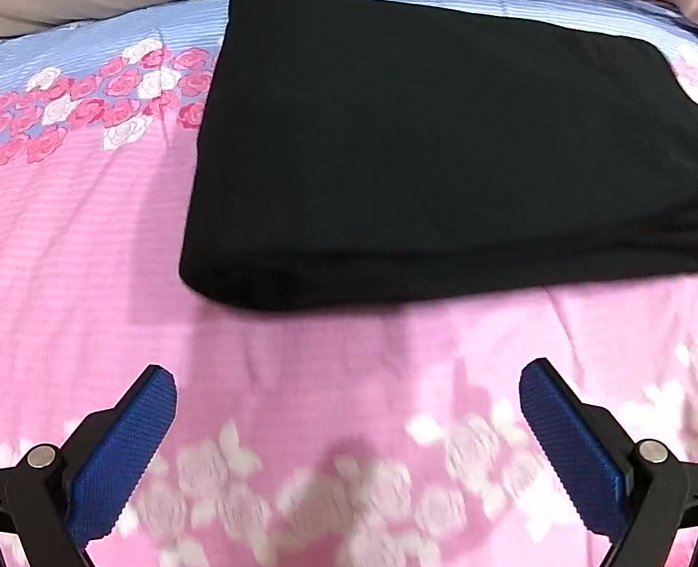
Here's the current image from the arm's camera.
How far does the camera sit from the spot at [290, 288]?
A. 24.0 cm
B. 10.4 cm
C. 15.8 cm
C
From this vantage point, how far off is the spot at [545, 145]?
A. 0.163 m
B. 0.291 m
A
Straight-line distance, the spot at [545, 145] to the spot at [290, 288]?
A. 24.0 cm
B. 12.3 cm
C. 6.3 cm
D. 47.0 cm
B
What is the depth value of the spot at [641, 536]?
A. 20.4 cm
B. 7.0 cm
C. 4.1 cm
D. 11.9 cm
C
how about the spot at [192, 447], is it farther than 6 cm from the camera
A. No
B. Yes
B
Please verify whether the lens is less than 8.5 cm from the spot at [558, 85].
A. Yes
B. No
B
